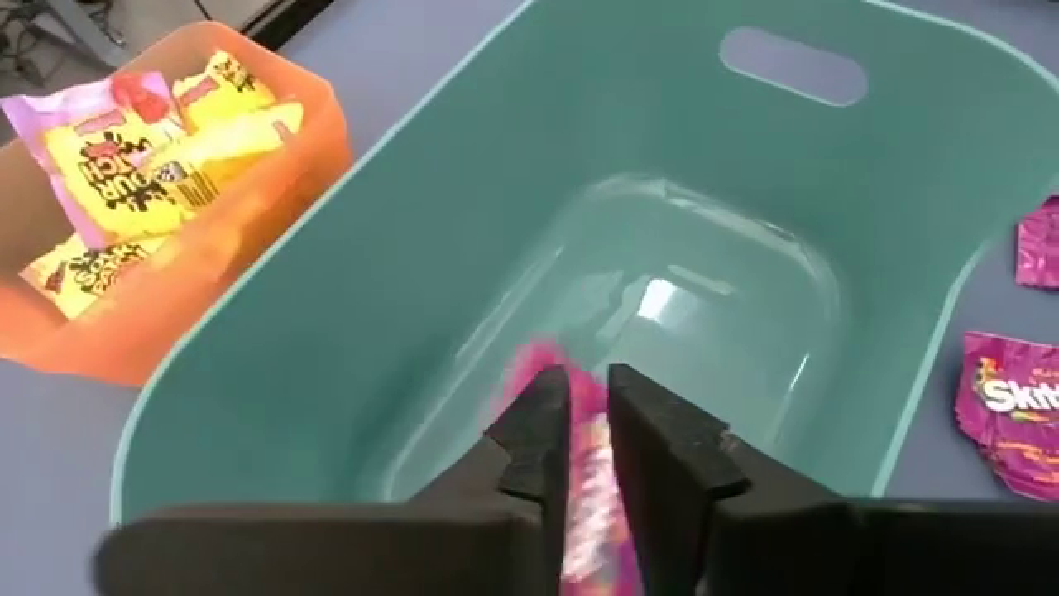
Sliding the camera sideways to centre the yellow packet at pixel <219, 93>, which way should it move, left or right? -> left
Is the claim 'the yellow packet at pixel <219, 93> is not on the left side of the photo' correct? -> no
